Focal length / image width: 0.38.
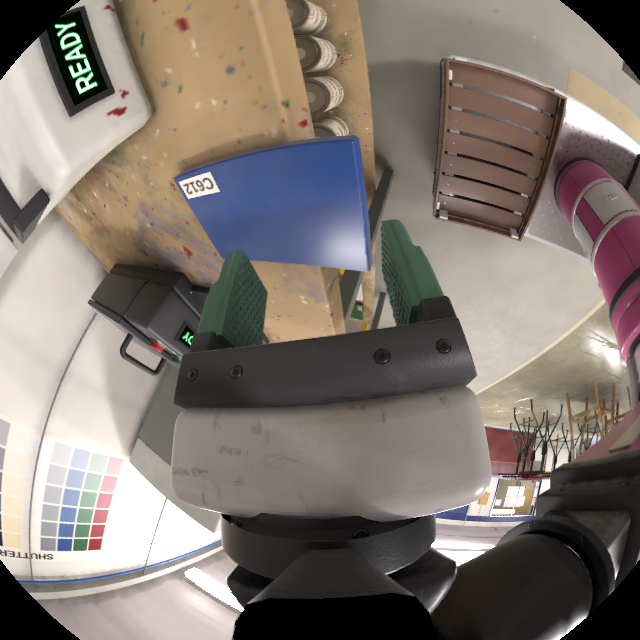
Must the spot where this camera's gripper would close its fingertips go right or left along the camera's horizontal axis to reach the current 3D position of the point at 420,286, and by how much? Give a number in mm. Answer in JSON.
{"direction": "right", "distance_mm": 37}

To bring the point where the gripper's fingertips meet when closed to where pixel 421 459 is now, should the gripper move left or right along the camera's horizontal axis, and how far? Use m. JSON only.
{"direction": "right", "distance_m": 0.025}

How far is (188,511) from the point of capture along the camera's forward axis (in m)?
0.492

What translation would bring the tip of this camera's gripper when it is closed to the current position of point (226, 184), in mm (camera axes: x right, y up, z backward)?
(-64, 63, -15)

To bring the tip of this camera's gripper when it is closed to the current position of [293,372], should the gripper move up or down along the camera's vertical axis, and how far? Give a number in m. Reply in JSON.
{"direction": "down", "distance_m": 0.047}

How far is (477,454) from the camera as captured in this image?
0.139 feet

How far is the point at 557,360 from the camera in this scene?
133.1 cm

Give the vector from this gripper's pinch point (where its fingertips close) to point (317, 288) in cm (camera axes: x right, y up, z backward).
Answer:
(-0.1, -0.1, -11.0)

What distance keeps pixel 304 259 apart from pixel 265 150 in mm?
91

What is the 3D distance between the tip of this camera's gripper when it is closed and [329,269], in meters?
0.108

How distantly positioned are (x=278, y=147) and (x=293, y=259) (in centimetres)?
9.4

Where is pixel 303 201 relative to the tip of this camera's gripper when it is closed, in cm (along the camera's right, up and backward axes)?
(-0.9, 4.2, -1.2)

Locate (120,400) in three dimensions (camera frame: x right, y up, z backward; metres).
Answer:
(-0.683, -0.276, -0.593)

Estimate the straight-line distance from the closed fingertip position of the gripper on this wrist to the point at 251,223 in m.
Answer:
0.079

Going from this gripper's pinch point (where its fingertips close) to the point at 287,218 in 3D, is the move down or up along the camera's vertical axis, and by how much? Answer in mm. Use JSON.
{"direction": "up", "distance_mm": 38}

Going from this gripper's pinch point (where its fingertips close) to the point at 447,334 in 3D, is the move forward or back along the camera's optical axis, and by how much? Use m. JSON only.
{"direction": "back", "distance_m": 0.065}

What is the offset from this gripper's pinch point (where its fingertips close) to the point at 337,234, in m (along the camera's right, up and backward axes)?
(0.013, 0.025, -0.027)

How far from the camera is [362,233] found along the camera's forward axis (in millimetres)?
146

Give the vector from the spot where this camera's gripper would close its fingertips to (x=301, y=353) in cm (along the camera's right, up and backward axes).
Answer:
(-0.4, -4.2, 5.9)

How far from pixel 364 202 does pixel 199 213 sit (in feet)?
0.461
